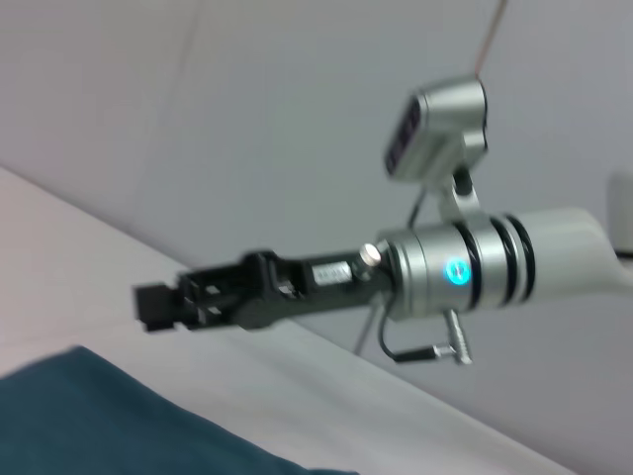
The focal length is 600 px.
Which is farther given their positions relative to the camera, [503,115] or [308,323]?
[308,323]

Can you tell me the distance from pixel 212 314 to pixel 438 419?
42.2 cm

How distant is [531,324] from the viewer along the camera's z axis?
0.700 metres

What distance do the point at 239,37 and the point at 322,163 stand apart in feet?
0.681

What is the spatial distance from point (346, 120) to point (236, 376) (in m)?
0.361

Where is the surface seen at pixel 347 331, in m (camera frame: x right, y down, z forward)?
(0.049, 0.116, 0.778)

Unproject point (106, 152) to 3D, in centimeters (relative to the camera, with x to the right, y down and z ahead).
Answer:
(-30.2, -13.2, 89.9)

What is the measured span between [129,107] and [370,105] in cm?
36.1

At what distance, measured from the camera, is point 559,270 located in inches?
14.49

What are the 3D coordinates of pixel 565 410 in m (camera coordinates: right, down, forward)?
(0.290, 0.192, 0.691)

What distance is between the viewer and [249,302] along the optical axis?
324 mm

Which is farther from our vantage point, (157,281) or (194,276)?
(157,281)

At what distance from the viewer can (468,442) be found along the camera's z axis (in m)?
0.637

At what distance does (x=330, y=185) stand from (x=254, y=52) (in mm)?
207

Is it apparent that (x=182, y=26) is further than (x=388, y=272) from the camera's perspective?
Yes

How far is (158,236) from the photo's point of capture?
878 millimetres

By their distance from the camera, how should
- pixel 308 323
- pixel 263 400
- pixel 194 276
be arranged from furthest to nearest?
pixel 308 323 > pixel 263 400 > pixel 194 276

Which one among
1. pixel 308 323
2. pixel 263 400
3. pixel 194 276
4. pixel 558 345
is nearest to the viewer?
pixel 194 276

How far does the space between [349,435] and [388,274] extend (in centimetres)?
24.7

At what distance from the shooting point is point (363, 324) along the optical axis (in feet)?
2.531

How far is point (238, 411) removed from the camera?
1.663 ft

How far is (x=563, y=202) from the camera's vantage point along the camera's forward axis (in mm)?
679

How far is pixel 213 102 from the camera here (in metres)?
0.832
